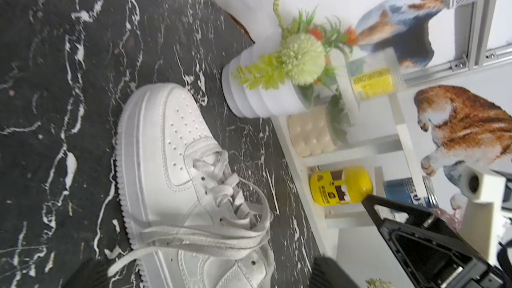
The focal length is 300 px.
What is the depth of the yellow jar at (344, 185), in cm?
62.0
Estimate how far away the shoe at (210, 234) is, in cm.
26.0
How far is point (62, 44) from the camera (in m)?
0.265
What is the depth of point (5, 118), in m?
0.213
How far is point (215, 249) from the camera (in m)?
0.244
